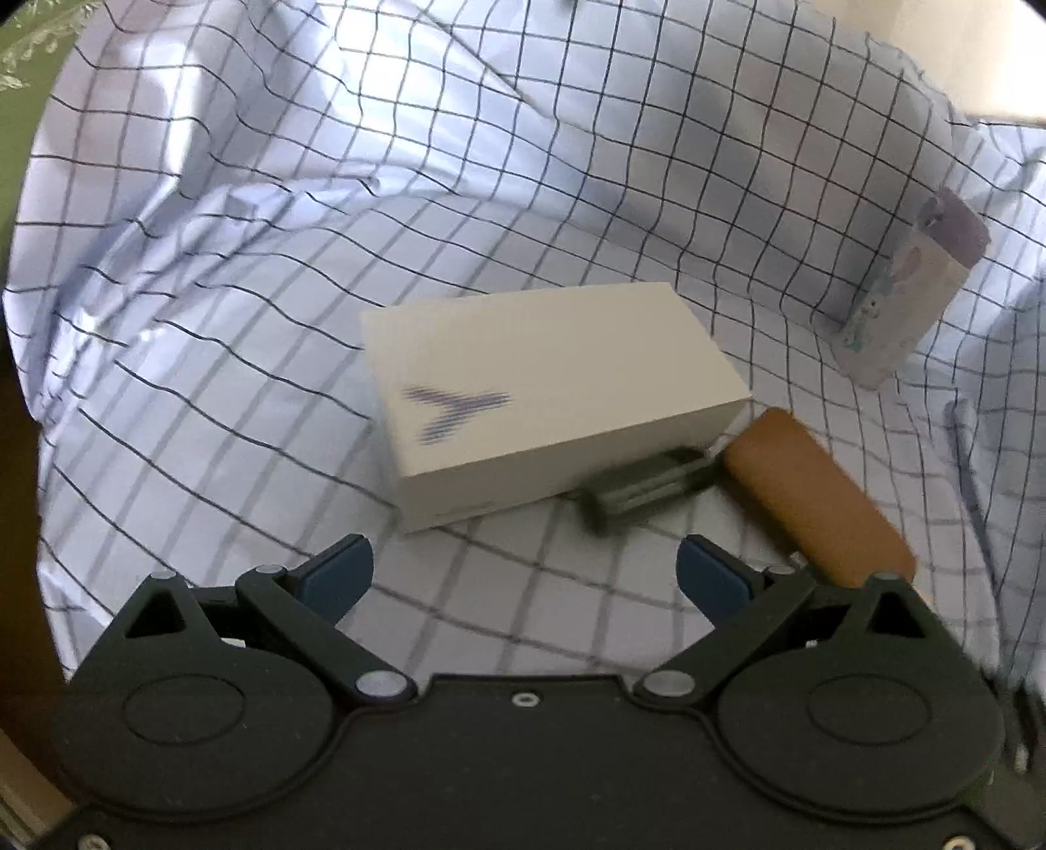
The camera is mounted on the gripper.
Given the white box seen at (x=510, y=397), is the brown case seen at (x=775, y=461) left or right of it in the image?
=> right
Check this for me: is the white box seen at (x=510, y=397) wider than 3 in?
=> Yep
